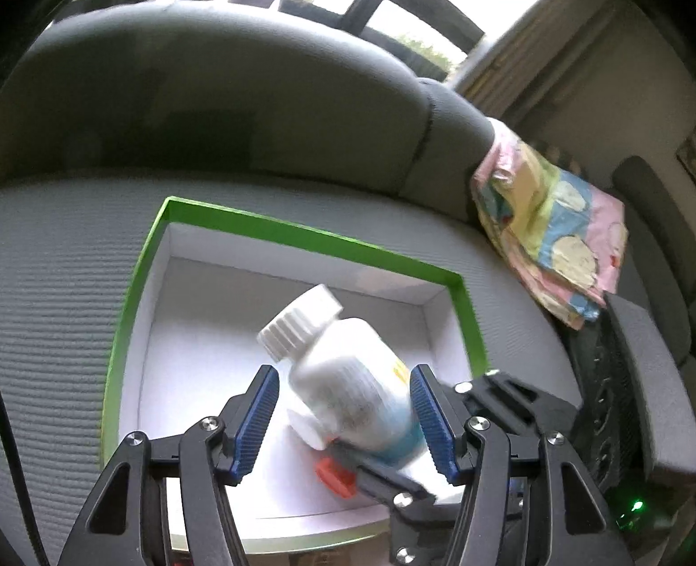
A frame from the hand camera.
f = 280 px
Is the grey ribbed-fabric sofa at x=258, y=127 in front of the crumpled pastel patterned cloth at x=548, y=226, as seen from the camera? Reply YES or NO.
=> YES.
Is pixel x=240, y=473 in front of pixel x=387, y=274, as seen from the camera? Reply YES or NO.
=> YES.
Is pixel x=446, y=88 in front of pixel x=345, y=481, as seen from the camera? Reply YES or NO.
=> NO.
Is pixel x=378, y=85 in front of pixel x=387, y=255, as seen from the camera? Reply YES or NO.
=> NO.
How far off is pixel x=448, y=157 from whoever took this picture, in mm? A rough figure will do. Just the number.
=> 447
